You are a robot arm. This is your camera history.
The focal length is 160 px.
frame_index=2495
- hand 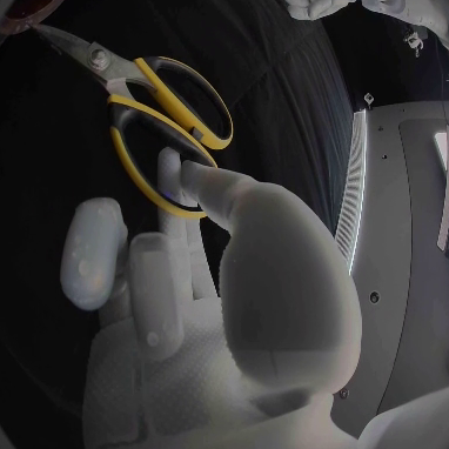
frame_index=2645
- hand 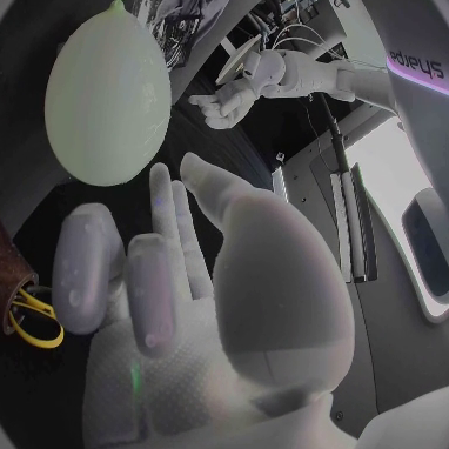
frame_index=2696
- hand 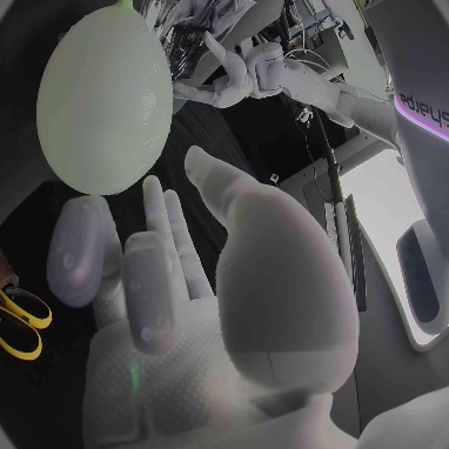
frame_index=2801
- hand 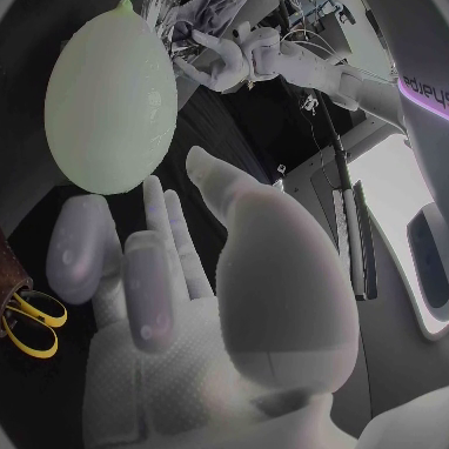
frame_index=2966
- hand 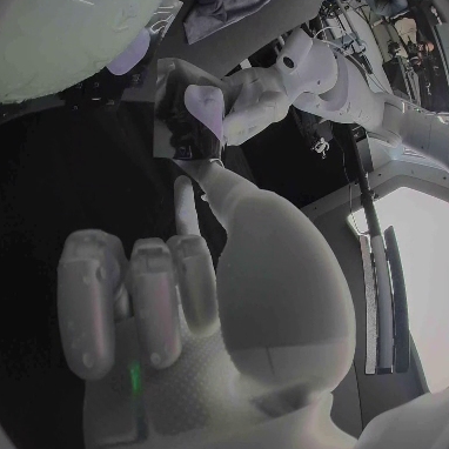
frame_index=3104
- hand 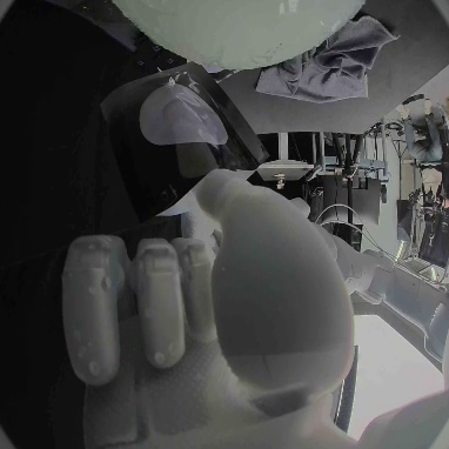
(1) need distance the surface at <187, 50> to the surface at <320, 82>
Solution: 35.9 cm.
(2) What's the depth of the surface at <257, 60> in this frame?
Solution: 6.6 cm.
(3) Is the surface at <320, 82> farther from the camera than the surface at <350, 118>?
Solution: No.
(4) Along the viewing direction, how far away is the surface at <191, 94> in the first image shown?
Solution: 47.6 cm.
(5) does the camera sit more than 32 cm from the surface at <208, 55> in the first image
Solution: Yes.
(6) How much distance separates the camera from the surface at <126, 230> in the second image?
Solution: 63.6 cm.
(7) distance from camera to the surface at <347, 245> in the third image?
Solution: 50.4 cm.
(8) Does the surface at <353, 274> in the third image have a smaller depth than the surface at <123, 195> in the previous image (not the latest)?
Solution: Yes.
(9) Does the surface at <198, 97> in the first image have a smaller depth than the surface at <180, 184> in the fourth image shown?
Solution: Yes.
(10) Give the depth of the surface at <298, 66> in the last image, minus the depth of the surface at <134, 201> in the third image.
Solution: -51.0 cm.
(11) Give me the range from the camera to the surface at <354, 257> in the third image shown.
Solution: 47.4 cm.
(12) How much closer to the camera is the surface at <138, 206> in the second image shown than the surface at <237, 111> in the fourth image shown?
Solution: 173.6 cm.
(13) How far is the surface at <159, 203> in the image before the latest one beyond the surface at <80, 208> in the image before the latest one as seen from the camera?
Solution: 35.9 cm.
